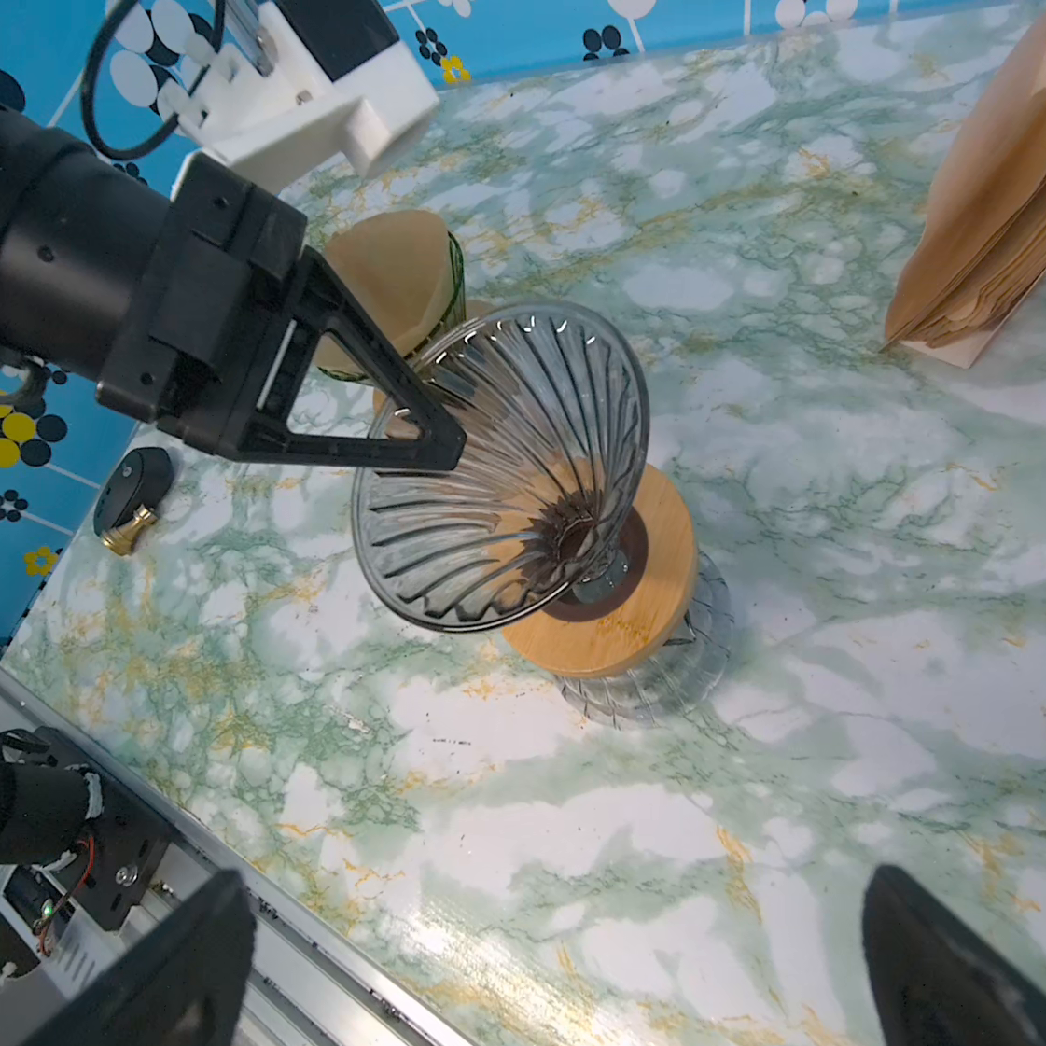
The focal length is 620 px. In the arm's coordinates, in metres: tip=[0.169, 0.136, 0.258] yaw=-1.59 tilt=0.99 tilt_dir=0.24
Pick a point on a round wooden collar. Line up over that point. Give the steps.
Round wooden collar: at (600, 647)
Where the gripper would land: (734, 890)
Gap right in the image ≈ -0.031 m
Gap up in the image ≈ 0.085 m
Image right, in the arm's axes = (cos(yaw), sin(yaw)) = (cos(-1.59), sin(-1.59)) = (-0.019, -1.000)
Image up, in the arm's axes = (-sin(yaw), cos(yaw)) = (1.000, -0.019)
Move = gap right * image right + gap up * image up = -0.031 * (-0.019, -1.000) + 0.085 * (1.000, -0.019) = (0.086, 0.029) m
Goal = tip + move = (0.169, 0.136) + (0.086, 0.029) = (0.255, 0.165) m
Distance to move = sqrt(0.086^2 + 0.029^2) = 0.091 m
Lined up already (within 0.02 m)? 0.091 >= 0.02, so no
